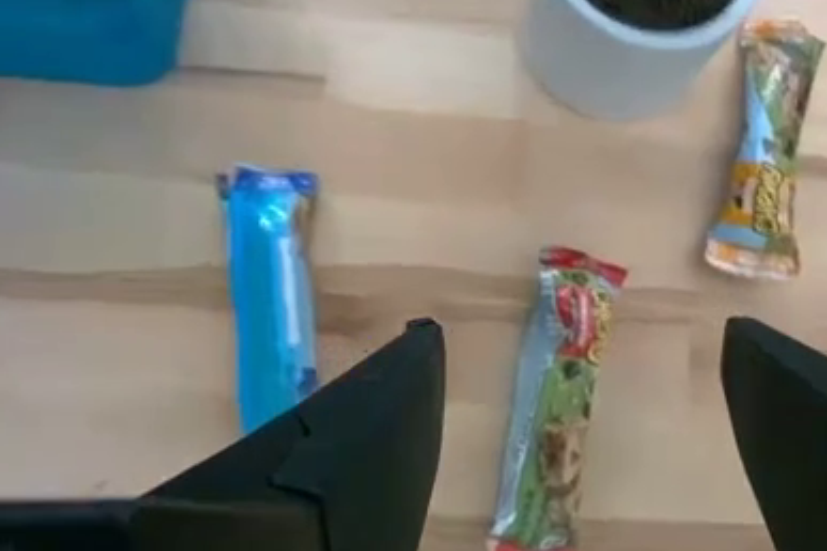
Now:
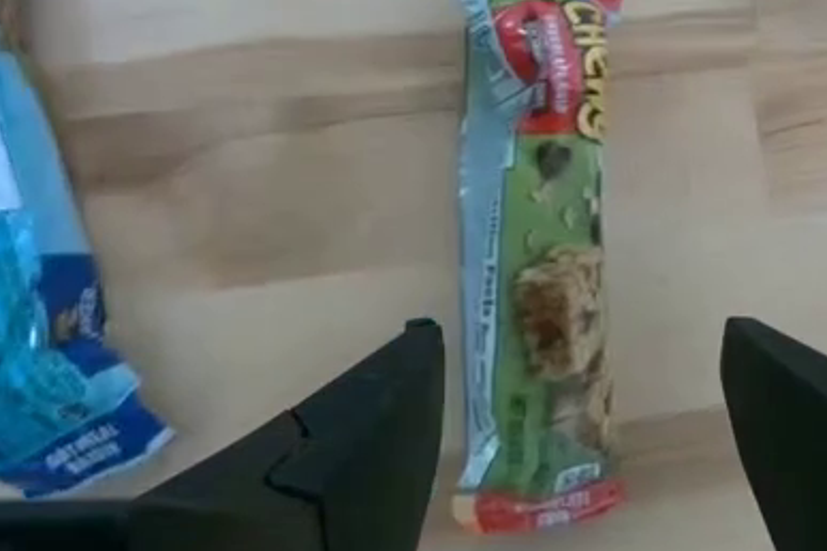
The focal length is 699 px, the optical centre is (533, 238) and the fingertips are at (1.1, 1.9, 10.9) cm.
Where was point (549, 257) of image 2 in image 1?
[560, 420]
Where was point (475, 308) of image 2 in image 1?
[516, 438]
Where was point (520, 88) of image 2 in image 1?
[561, 328]
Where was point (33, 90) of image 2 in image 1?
[309, 277]
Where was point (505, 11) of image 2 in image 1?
[561, 287]
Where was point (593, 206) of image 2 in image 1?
[587, 398]
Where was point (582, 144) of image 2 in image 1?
[588, 365]
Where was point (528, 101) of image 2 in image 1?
[565, 337]
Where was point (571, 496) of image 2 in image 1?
out of view
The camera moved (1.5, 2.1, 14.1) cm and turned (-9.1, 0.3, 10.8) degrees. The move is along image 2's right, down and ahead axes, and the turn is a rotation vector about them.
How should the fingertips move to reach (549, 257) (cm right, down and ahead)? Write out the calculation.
Same point in image 1: (560, 420)
Lens distortion: too large to triangulate
Estimated depth ≈ 14.4 cm
Right of the camera = (x - centre x) · depth / focal length = (549 - 533) · 14.4 / 699 = 0.3 cm
Down from the camera = (y - centre y) · depth / focal length = (257 - 238) · 14.4 / 699 = 0.4 cm
Offset = (right, down, depth) - fingertips = (0.3, 0.4, 14.4) - (1.1, 1.9, 10.9) = (-0.8, -1.5, 3.5) cm
Between the fingers? no
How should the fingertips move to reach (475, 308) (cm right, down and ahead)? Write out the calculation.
Same point in image 1: (516, 438)
Lens distortion: small
Corrected for the turn = (516, 438) rotated by (9.1, -0.3, -10.8) degrees = (539, 323)
Parallax in x = 539 - 475 = 64 px
Pixels from centre = 539 - 533 = 6 px
Depth = (focal length · move right - pixels from centre · move ahead) / parallax = (699 · 1.5 - 6 · 14.1) / 64 = (1048.5 - 84.6) / 64 = 963.9 / 64 = 15.1 cm
Right of the camera = (x - centre x) · depth / focal length = (475 - 533) · 15.1 / 699 = -1.3 cm
Down from the camera = (y - centre y) · depth / focal length = (308 - 238) · 15.1 / 699 = 1.5 cm
Offset = (right, down, depth) - fingertips = (-1.3, 1.5, 15.1) - (1.1, 1.9, 10.9) = (-2.4, -0.4, 4.2) cm
Between the fingers? no
